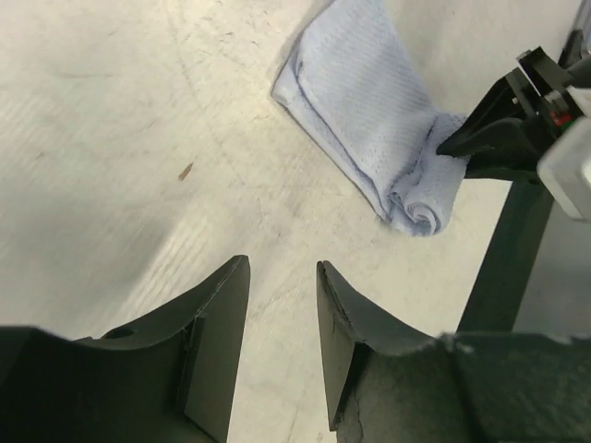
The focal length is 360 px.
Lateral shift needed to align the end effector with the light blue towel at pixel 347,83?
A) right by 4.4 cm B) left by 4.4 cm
A) right by 4.4 cm

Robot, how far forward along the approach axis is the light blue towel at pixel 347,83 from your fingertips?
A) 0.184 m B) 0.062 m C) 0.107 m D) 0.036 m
A) 0.184 m

